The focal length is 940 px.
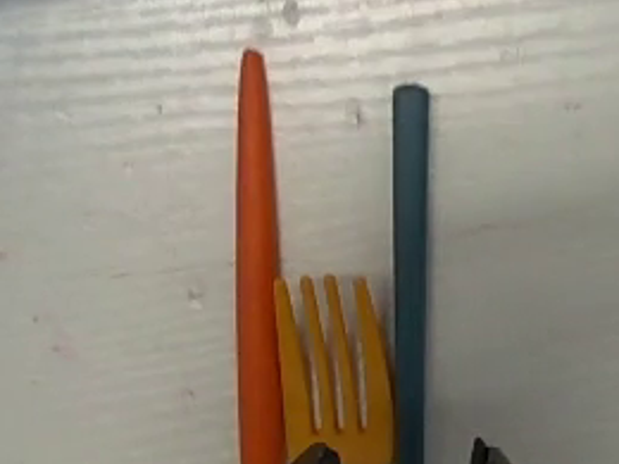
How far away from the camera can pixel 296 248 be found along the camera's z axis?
0.19 metres

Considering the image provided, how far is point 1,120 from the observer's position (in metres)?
0.19

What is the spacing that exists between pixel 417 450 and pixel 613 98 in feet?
0.26

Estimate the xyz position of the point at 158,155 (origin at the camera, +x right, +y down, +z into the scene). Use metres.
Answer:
(-0.028, -0.014, 0.189)

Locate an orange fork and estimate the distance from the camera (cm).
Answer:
(341,379), 18.7 cm

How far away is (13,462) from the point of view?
20.1 centimetres

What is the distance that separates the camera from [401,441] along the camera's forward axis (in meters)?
0.19

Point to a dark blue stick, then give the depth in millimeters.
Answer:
(413,308), 185 millimeters

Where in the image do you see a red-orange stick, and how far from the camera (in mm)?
(255, 270), 187 mm

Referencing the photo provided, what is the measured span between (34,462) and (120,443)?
0.02 meters

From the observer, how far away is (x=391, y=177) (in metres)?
0.18

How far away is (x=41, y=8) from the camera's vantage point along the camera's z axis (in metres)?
0.19

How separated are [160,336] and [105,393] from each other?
0.056 feet

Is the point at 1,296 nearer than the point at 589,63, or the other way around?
the point at 589,63

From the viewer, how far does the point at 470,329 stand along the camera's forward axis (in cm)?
18.5

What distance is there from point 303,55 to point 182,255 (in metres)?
0.04

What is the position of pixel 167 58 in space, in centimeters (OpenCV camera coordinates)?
(-2.6, -3.2, 18.7)

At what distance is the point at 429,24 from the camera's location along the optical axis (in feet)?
0.59
